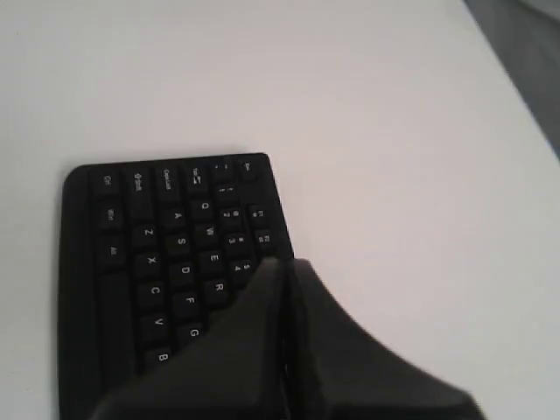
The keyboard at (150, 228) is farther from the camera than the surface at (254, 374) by 21.3 centimeters.
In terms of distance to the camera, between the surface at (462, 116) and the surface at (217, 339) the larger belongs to the surface at (462, 116).
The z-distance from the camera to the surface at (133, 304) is 25.3 centimeters.
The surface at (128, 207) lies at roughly 27.8 centimeters from the camera.
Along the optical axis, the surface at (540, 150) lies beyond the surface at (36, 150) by 13.9 centimeters.
